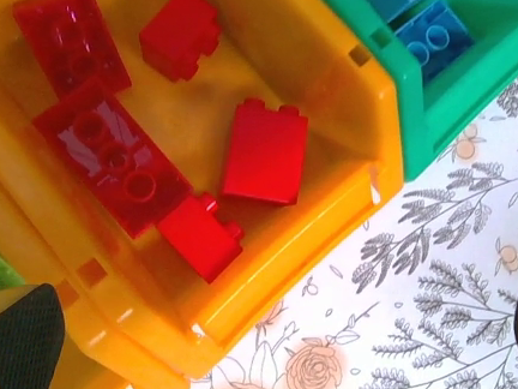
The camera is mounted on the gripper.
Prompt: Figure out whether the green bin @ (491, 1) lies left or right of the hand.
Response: right

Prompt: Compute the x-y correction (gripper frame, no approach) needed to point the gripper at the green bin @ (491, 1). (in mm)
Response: right: 112 / up: 27

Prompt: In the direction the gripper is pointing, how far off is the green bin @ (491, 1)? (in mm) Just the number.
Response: 187

